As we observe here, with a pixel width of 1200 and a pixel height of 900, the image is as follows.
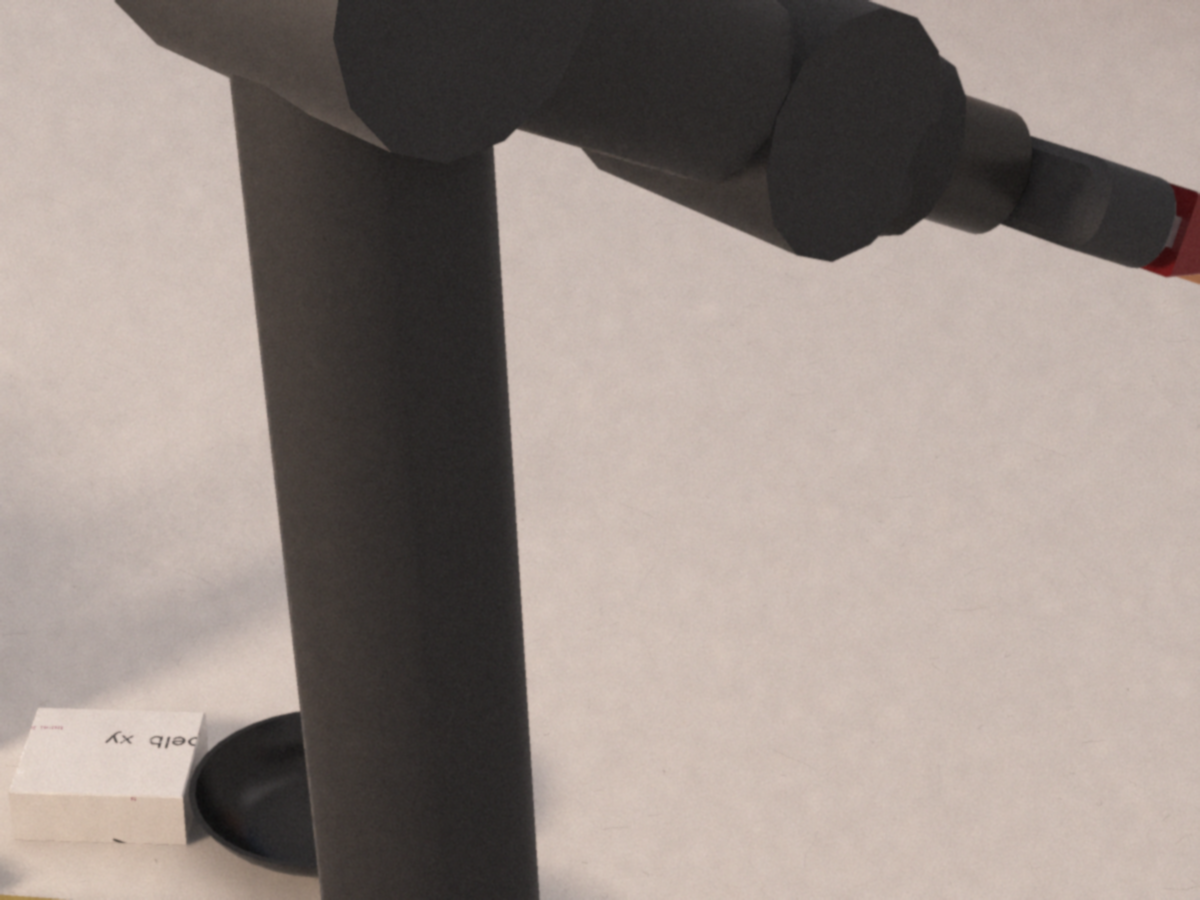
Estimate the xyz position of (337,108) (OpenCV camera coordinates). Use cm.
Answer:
(-6.8, -8.8, 77.2)

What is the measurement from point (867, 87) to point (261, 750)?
0.537 metres

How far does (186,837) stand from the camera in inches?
55.05

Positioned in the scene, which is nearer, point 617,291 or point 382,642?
point 382,642

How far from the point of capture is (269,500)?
167.5cm

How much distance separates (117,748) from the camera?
1418mm

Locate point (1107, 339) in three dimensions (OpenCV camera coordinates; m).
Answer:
(0.314, -0.068, 1.855)

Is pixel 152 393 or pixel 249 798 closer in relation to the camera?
pixel 249 798

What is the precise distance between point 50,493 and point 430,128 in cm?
93.7

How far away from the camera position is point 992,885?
1.379m

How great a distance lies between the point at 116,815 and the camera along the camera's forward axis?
139.1 cm

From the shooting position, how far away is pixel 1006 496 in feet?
5.534

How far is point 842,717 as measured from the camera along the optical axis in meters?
1.496

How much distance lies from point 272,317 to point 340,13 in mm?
125

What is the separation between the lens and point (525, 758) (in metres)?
0.950

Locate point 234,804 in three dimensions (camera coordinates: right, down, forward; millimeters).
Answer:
(-172, 167, 1412)

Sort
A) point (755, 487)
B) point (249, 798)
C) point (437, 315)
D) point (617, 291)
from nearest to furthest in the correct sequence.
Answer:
point (437, 315), point (249, 798), point (755, 487), point (617, 291)

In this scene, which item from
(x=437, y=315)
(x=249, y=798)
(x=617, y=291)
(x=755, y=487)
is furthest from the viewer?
(x=617, y=291)

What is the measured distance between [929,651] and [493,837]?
640 mm

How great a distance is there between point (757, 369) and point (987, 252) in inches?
9.01

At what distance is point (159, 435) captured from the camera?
173.8 centimetres

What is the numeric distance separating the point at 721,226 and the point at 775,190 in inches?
37.78

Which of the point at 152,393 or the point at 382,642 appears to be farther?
the point at 152,393
